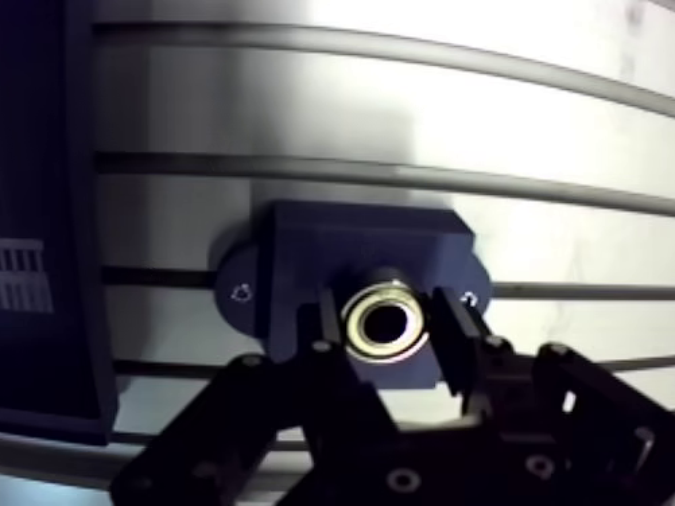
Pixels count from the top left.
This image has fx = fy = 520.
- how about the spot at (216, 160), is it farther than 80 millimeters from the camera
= yes
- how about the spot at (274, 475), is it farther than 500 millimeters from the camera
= no
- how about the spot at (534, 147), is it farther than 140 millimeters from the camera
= yes
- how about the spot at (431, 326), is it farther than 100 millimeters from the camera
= yes
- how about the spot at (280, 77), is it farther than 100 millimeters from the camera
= yes
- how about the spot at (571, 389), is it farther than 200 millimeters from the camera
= no
